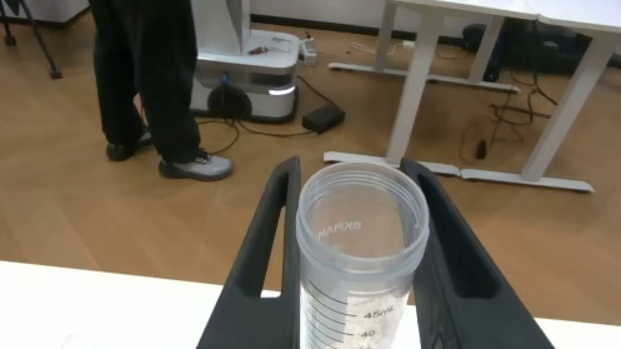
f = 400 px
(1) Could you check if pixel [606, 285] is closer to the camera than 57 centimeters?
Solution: no
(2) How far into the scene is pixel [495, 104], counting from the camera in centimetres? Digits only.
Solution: 231
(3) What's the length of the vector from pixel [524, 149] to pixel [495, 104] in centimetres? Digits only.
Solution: 44
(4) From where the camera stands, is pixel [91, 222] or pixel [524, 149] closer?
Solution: pixel [91, 222]
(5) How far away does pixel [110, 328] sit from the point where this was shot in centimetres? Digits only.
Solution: 32
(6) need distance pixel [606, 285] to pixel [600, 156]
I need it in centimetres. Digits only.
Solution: 92
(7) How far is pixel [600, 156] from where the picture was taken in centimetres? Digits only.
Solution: 198
